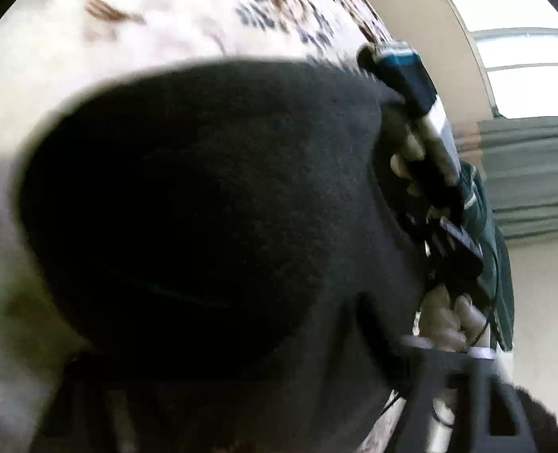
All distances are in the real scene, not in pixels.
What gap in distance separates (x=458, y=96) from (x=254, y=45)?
1424 mm

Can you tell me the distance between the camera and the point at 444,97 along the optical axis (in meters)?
0.98

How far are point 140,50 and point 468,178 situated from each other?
33.43 inches

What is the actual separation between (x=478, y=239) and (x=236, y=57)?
74.2 cm

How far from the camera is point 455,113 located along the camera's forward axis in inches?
39.26

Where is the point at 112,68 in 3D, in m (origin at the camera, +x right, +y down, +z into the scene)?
(-0.070, -0.066, 0.067)

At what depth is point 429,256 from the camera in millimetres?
233

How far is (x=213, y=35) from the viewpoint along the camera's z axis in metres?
0.11

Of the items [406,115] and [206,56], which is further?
[406,115]

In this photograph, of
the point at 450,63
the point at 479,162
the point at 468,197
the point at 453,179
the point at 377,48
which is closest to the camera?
the point at 377,48

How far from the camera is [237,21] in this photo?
0.404 feet

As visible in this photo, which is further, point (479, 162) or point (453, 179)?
point (479, 162)

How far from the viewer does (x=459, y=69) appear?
831 mm

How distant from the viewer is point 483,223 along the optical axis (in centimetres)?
51.8

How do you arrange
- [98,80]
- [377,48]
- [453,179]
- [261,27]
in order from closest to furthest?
[98,80] < [261,27] < [377,48] < [453,179]

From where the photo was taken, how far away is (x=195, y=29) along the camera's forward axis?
98 mm

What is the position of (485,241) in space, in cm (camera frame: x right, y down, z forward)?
(60.7, 4.4, 52.4)

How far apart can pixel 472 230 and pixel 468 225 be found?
22 millimetres

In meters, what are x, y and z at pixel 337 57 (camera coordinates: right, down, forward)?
(0.073, -0.213, 0.245)

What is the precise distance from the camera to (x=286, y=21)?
17.0 centimetres

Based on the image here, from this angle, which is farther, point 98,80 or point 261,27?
point 261,27

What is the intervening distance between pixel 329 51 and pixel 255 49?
0.15m

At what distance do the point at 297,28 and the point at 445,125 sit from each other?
25.2 cm
